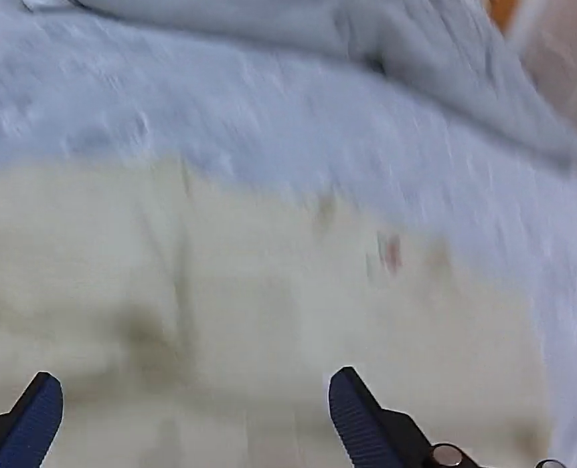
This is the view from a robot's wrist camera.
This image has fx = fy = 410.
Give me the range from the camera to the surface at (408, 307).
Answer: roughly 0.337 m
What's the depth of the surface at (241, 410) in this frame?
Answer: roughly 0.219 m
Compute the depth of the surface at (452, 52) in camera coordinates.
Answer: roughly 0.912 m
